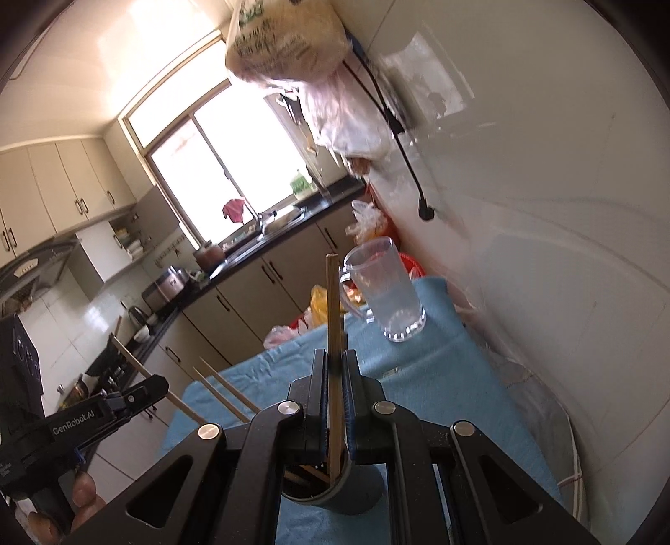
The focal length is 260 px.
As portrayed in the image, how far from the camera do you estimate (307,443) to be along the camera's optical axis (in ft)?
0.218

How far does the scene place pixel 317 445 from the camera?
66 millimetres

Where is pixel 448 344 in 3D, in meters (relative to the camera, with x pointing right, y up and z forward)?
(0.171, -0.078, 0.338)

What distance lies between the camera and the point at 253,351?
5.660ft

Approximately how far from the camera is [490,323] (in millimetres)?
512

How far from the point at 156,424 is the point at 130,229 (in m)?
1.722

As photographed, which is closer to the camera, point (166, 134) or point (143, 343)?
point (143, 343)

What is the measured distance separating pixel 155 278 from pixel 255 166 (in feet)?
4.489

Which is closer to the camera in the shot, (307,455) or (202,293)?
(307,455)

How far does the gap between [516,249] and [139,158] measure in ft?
8.155

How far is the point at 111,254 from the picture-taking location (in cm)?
133.3

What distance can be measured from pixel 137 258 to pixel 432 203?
6.955ft

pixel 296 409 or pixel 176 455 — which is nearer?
pixel 176 455

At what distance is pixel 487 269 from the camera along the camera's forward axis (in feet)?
1.363

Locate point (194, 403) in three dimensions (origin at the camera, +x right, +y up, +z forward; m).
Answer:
(-0.349, -0.292, 0.550)

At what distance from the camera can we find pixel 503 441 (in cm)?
18.7

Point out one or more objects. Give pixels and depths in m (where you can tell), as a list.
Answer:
- cup (339,495): 0.171 m
- upright chopstick (334,302)

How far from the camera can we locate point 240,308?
1565 millimetres
